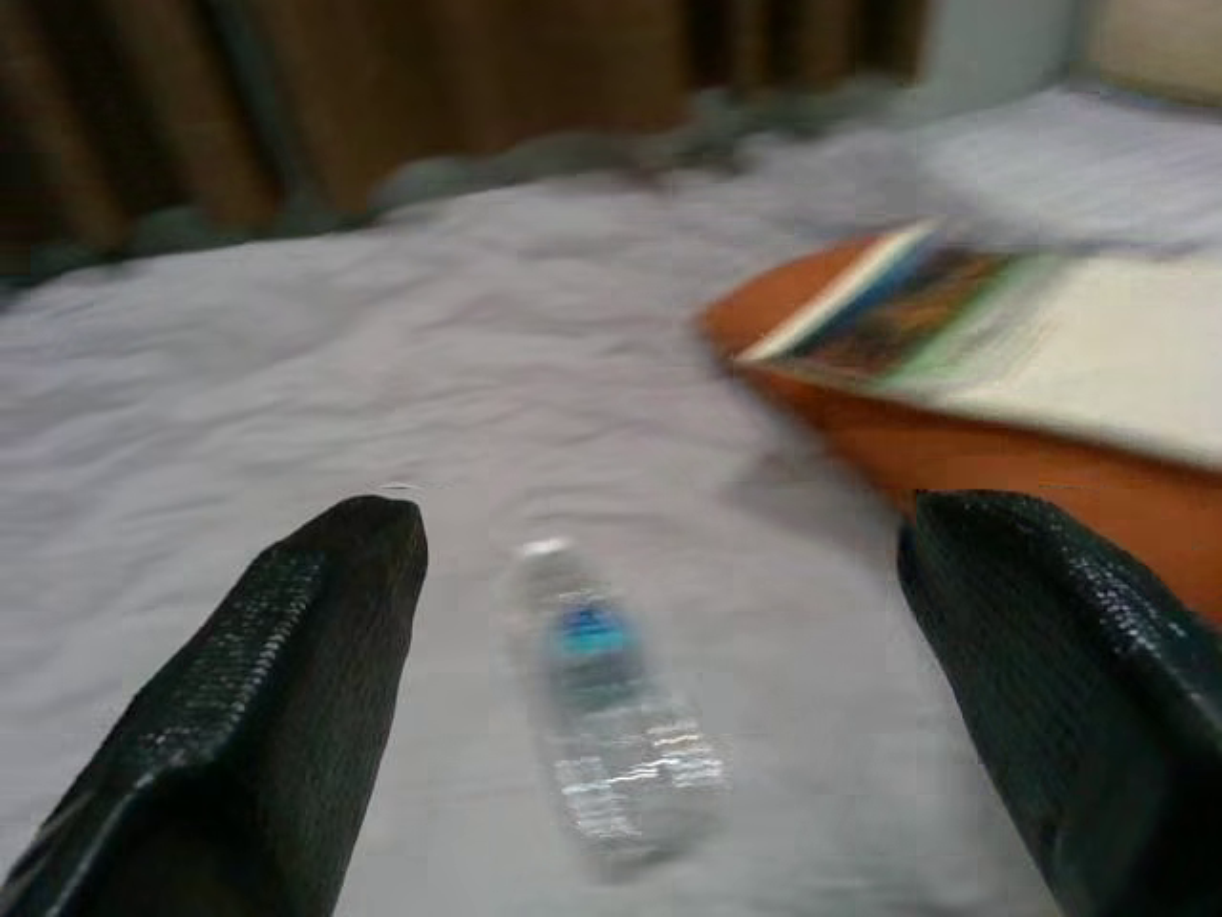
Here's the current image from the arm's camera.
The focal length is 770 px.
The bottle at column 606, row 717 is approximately 8.0 cm in width.
